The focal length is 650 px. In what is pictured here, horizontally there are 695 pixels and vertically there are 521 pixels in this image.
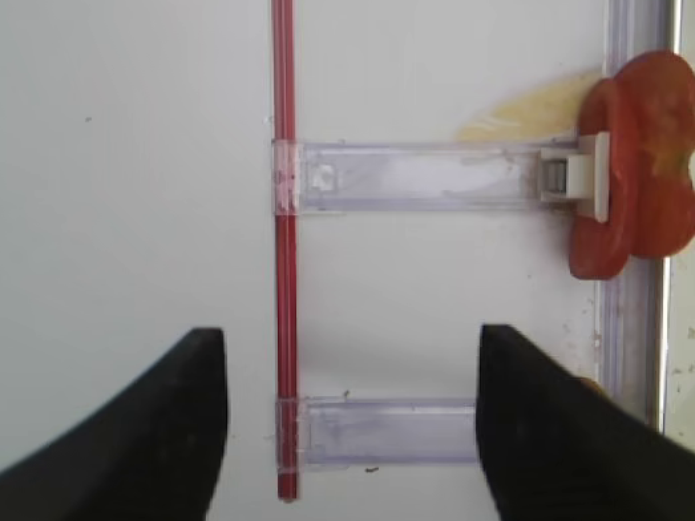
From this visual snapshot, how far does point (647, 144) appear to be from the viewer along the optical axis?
28.4 centimetres

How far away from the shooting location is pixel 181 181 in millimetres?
332

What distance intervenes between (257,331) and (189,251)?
0.179 feet

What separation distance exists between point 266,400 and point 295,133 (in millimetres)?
141

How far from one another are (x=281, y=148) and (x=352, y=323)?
98 millimetres

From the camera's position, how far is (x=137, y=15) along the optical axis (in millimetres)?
318

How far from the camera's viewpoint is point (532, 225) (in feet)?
1.09

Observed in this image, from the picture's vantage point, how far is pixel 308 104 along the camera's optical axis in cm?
32.4

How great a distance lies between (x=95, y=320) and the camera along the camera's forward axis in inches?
13.56

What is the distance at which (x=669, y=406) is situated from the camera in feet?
1.13

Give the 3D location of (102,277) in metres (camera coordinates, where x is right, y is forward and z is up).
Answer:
(-0.127, 0.341, -0.008)

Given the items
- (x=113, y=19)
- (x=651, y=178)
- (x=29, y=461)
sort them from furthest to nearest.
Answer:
(x=113, y=19) > (x=651, y=178) > (x=29, y=461)

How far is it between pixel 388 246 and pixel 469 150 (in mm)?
64

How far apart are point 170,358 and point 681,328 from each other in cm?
30.6

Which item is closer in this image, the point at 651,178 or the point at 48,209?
the point at 651,178

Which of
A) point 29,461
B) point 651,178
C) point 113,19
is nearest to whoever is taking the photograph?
point 29,461

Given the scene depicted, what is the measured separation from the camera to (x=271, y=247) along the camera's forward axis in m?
0.34

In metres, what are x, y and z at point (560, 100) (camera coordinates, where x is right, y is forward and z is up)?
(0.106, 0.321, 0.080)

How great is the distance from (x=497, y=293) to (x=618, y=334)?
6.5 cm

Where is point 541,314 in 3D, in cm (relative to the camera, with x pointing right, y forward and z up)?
(10.0, 33.9, -2.8)

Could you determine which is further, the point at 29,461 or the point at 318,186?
the point at 318,186

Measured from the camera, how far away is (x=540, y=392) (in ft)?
0.30

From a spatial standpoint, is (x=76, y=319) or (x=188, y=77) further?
(x=76, y=319)
